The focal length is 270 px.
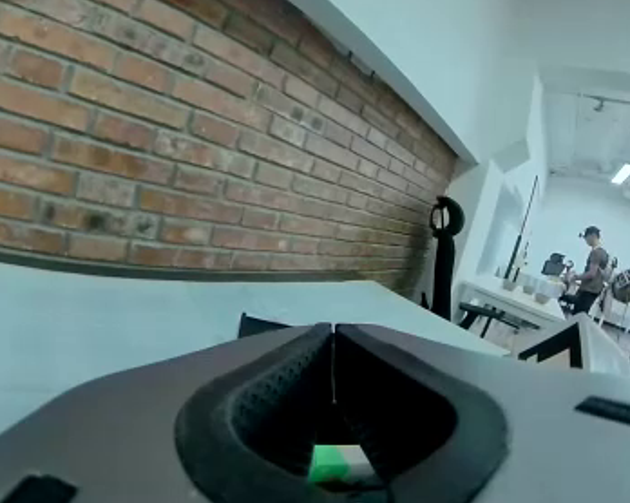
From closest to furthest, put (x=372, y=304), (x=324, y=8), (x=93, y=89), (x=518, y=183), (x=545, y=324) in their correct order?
(x=93, y=89), (x=324, y=8), (x=372, y=304), (x=545, y=324), (x=518, y=183)

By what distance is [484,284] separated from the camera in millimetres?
1549

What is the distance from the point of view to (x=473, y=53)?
0.869 m

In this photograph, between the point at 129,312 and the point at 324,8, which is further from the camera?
the point at 324,8

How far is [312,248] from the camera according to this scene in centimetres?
85.7

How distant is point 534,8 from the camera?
3.180 ft

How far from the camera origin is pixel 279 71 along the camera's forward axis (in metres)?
0.552

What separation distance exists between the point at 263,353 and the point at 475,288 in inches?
66.71

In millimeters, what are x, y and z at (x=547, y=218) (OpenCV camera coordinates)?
(4297, -427, 4089)

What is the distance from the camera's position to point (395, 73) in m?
0.648

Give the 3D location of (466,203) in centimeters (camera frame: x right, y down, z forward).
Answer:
(82.0, -23.6, 134.2)

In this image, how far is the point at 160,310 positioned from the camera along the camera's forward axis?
44.5cm

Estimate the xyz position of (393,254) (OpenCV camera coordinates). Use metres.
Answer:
(0.357, 0.019, 1.227)

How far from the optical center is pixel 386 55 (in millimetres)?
568

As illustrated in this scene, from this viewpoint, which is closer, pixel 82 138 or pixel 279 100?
pixel 82 138

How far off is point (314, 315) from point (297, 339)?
527mm

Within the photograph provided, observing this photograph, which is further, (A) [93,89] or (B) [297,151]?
(B) [297,151]

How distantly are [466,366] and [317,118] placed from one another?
72.0 cm

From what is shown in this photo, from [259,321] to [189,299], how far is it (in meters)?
0.197

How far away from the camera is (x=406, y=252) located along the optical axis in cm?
130.4

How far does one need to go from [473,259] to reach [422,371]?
1717mm

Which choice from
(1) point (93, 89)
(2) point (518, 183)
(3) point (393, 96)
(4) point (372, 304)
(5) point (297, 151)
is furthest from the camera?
(2) point (518, 183)

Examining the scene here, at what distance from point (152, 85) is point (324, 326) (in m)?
0.538
